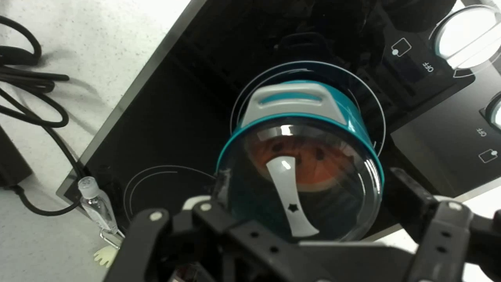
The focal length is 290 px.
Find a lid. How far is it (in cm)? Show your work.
Location: (298, 183)
Endpoints: (223, 152), (379, 204)
Apparent size = √((379 − 223)² + (204 − 152)²) = 164 px
Actual size ≈ 10.7 cm
Distance = focal length × actual size ÷ apparent size = 290 × 10.7 ÷ 164 = 18.9 cm
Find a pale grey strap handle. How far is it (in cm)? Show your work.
Location: (322, 107)
Endpoints: (247, 105), (336, 103)
Apparent size = √((336 − 247)² + (105 − 103)²) = 89 px
Actual size ≈ 5.2 cm
Distance = focal length × actual size ÷ apparent size = 290 × 5.2 ÷ 89 = 16.9 cm
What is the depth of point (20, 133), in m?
0.349
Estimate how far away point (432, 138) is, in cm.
24.4
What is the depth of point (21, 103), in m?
0.320
